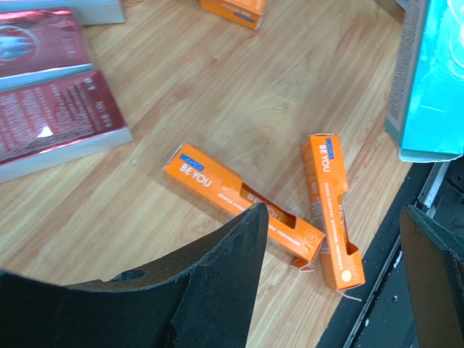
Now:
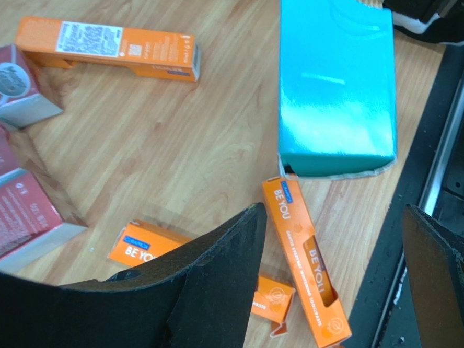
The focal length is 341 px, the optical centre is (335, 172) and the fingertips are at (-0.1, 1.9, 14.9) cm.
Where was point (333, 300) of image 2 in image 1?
[352, 251]
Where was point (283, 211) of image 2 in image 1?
[325, 165]
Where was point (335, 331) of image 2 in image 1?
[353, 276]
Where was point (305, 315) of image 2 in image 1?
[327, 259]
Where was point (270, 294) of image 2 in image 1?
[305, 234]
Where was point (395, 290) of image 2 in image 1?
[395, 256]
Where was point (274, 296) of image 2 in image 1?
[308, 236]
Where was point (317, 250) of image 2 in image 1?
[342, 206]
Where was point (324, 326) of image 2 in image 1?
[345, 270]
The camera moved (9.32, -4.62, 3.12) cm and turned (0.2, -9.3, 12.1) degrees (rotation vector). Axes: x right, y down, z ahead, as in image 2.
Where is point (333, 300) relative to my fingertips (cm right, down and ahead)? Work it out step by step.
Match in image 1: (352, 251)
Lens distortion: small
With the camera's turn undone = (352, 251) rotated by (-0.2, 9.3, -12.1) degrees = (425, 243)
Parallax in x = 425 − 333 = 92 px
Pixels from centre = 425 − 335 = 90 px
Depth = (focal length × move right − pixels from centre × move ahead) ÷ parallax = (341 × 9.32 − 90 × 3.12) ÷ 92 = (3178.12 − 280.8) ÷ 92 = 2897.32 ÷ 92 = 31.5 cm
Right of the camera ≈ -0.2 cm
Down from the camera ≈ 12.0 cm
From the fingertips = (right, down, depth) − fingertips = (-0.2, 12.0, 31.5) − (-0.1, 1.9, 14.9) = (-0.1, 10.1, 16.6) cm
If I closed now, would that point be between the fingertips? no
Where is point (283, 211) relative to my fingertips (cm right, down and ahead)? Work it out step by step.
Match in image 1: (325, 165)
Lens distortion: small
With the camera's turn undone = (325, 165) rotated by (-0.2, 9.3, -12.1) degrees = (379, 163)
Parallax in x = 379 − 283 = 96 px
Pixels from centre = 379 − 335 = 44 px
Depth = (focal length × move right − pixels from centre × move ahead) ÷ parallax = (341 × 9.32 − 44 × 3.12) ÷ 96 = (3178.12 − 137.28) ÷ 96 = 3040.84 ÷ 96 = 31.7 cm
Right of the camera = (x − centre x) × depth ÷ focal length = (283 − 335) × 31.7 ÷ 341 = -4.8 cm
Down from the camera = (y − centre y) × depth ÷ focal length = (211 − 172) × 31.7 ÷ 341 = 3.6 cm
From the fingertips = (right, down, depth) − fingertips = (-4.8, 3.6, 31.7) − (-0.1, 1.9, 14.9) = (-4.7, 1.7, 16.8) cm
If I closed now, would that point be between the fingertips? no
